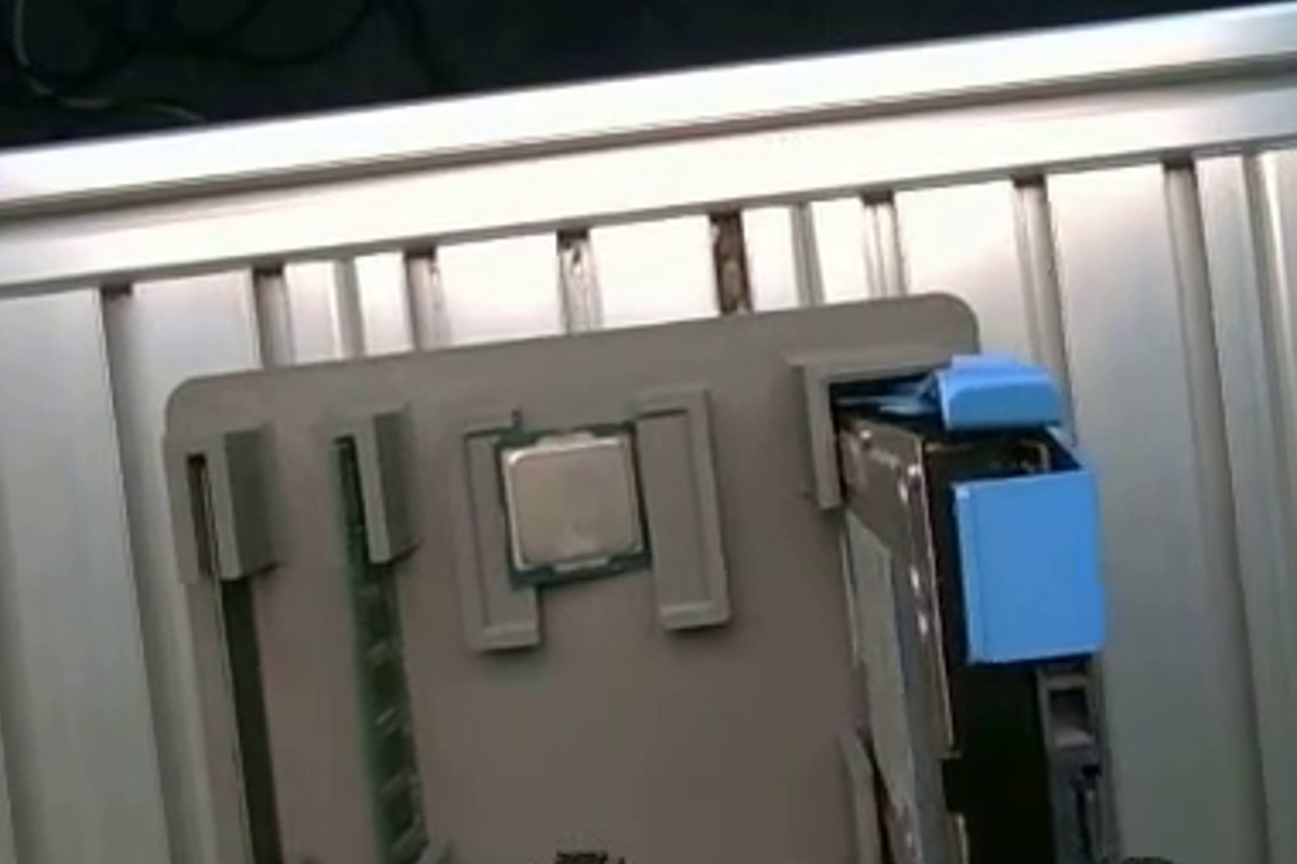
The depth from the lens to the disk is 196 mm.
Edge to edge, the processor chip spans 32 mm.
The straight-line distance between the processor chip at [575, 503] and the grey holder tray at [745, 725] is 71 mm.
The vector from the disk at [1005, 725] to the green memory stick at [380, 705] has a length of 181 mm.
